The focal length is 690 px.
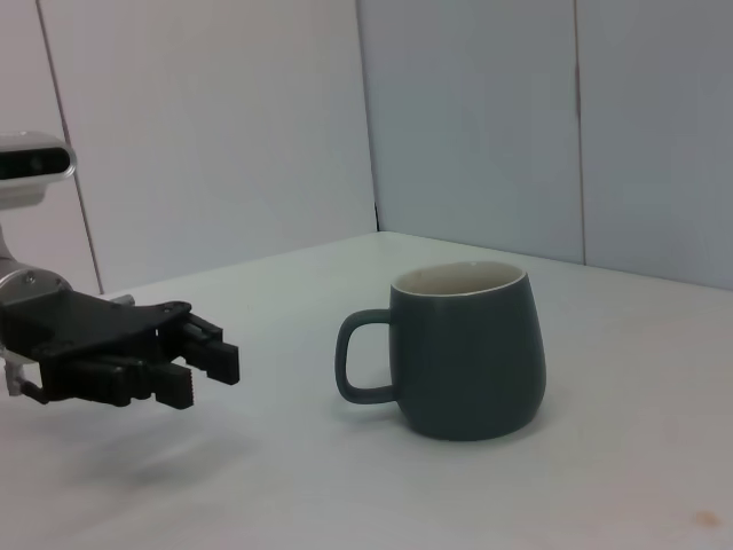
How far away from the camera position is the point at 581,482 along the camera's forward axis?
34.9 cm

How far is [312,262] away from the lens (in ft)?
3.03

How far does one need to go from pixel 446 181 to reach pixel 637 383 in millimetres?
507

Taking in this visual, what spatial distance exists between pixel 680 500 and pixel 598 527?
0.150 ft

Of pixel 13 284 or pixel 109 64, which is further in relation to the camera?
pixel 109 64

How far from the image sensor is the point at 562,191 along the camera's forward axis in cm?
74.9

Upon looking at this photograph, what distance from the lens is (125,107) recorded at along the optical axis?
0.86 m

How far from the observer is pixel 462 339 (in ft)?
1.29

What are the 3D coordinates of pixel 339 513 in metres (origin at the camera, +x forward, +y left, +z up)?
(0.346, 0.017, -0.118)

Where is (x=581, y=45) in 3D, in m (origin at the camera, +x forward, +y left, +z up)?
(0.679, -0.201, 0.225)

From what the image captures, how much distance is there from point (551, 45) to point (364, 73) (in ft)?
1.21

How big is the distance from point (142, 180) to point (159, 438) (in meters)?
0.51

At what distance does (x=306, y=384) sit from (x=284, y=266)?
421 mm

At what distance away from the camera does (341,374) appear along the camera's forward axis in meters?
0.45

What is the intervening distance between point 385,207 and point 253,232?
209mm

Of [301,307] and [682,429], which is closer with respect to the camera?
[682,429]

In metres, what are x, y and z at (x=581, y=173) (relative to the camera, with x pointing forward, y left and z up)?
(0.722, -0.214, 0.107)

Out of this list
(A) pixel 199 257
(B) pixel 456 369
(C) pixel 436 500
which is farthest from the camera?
(A) pixel 199 257

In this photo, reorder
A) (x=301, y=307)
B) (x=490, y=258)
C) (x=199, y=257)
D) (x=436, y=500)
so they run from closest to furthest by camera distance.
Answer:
(x=436, y=500) → (x=301, y=307) → (x=490, y=258) → (x=199, y=257)

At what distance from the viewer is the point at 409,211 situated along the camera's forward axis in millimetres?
1009

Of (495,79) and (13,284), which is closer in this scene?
(13,284)

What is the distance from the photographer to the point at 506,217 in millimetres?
835

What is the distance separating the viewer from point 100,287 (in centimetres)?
88.0
